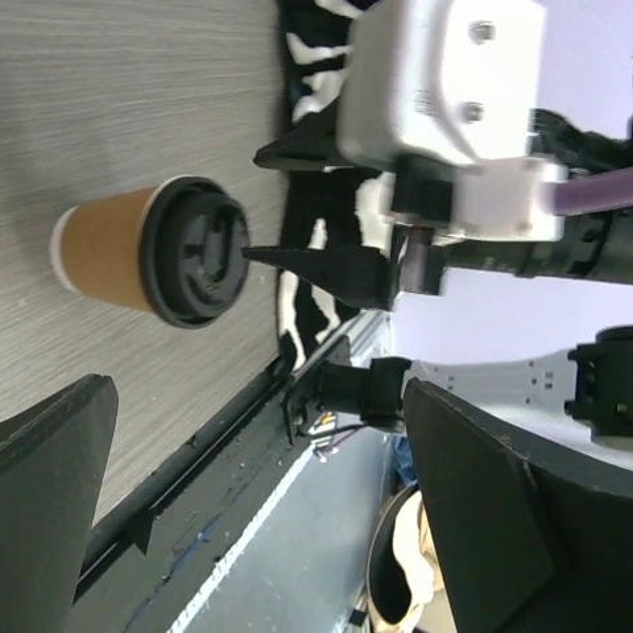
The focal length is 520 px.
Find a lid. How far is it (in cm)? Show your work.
Pixel: (194, 269)
Edges: (195, 177), (195, 327)
Size in the image = 327 − 177 = 150 px
Physical size ≈ 8.6 cm
Distance = focal length × physical size ÷ size in the image = 520 × 8.6 ÷ 150 = 29.8 cm
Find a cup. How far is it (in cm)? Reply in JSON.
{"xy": [156, 249], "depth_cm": 27.4}
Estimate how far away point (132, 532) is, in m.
0.418
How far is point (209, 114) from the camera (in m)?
0.459
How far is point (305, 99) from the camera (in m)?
0.550
